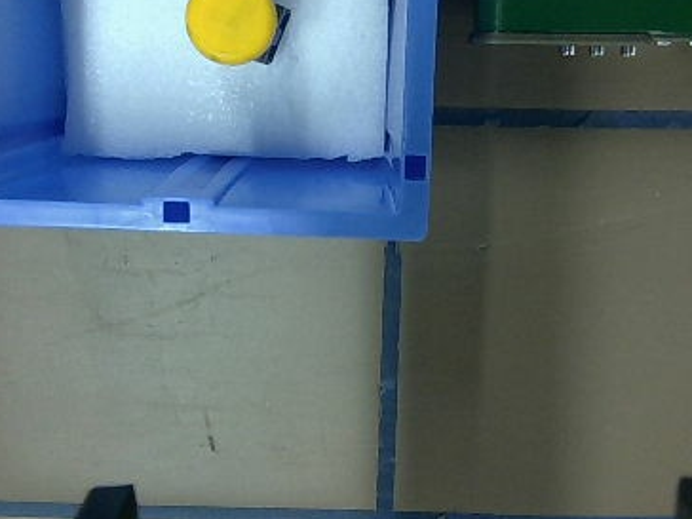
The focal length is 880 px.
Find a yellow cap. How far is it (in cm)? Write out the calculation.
Pixel: (232, 10)
Opposite edges: (187, 19), (276, 19)
Size in pixels = 276 - 187 = 89 px
Physical size ≈ 3.8 cm
Depth = focal length × physical size / size in pixels = 880 × 3.8 / 89 = 37.6 cm
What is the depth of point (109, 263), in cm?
50.0
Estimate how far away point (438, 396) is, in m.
0.509
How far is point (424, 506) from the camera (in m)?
0.519
